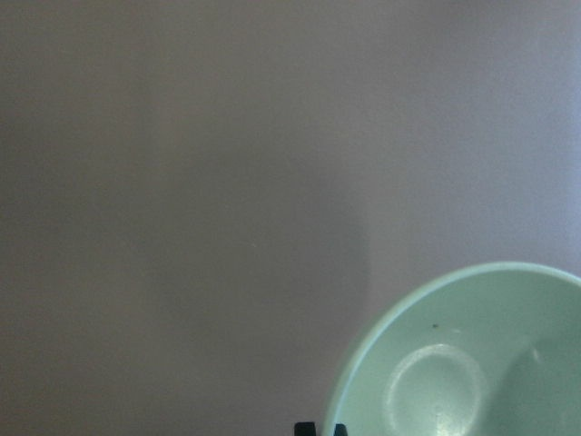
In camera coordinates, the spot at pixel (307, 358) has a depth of 26.5cm.
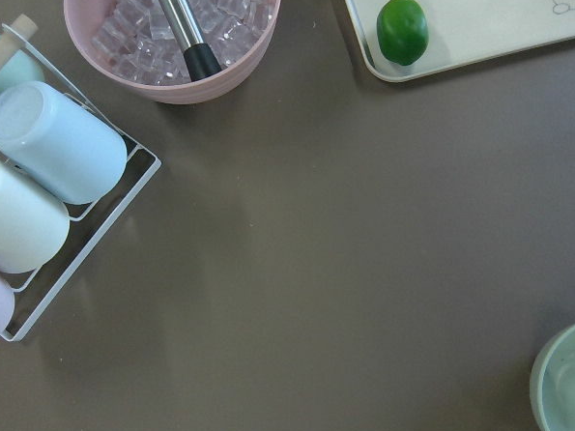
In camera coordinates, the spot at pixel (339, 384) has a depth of 41.5cm.
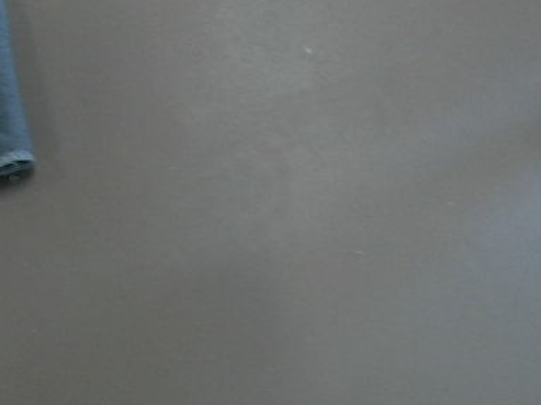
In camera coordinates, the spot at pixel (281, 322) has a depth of 34.4cm.
